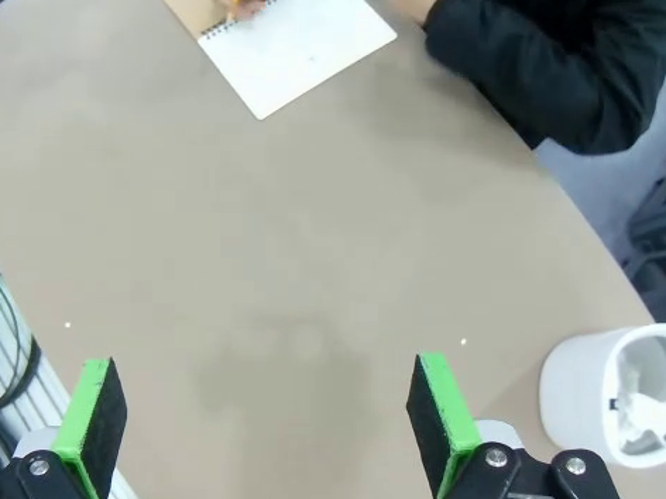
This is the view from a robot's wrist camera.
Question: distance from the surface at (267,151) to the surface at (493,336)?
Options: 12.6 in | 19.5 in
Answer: 12.6 in

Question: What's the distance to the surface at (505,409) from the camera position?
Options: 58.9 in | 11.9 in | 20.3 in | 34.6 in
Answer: 20.3 in

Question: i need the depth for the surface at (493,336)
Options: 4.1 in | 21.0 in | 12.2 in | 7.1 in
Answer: 21.0 in

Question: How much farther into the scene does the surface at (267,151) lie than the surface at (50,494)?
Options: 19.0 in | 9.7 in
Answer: 19.0 in

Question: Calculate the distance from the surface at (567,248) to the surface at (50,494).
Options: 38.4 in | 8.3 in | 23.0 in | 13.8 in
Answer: 23.0 in

